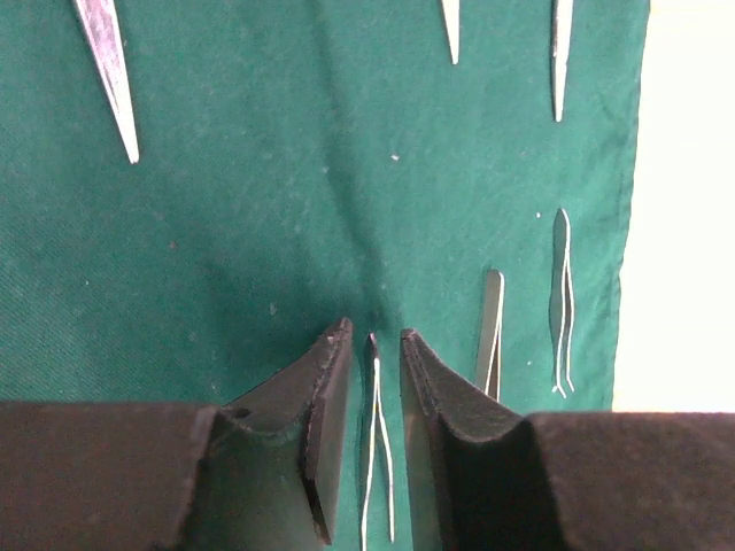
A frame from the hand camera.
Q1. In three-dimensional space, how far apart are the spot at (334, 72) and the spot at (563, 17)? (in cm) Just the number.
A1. 11.4

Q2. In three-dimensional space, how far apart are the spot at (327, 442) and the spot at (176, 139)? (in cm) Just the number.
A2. 7.9

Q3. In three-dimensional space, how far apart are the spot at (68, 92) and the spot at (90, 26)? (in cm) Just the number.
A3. 1.4

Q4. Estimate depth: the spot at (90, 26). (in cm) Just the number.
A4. 9.0

